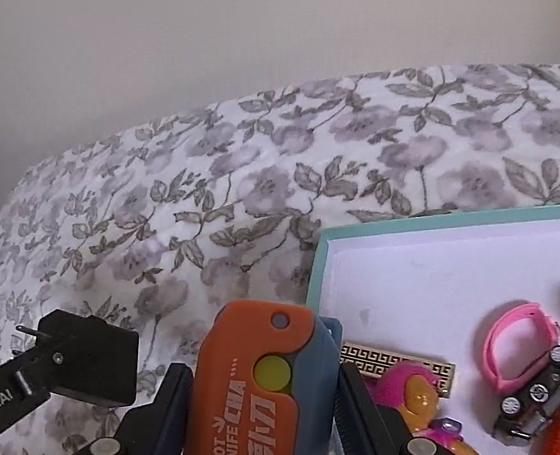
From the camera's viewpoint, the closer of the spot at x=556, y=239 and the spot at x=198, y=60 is the spot at x=556, y=239.
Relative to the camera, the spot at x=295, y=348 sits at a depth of 104 mm.
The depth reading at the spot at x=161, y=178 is 511 mm.
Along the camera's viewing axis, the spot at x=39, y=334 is 159 mm out.
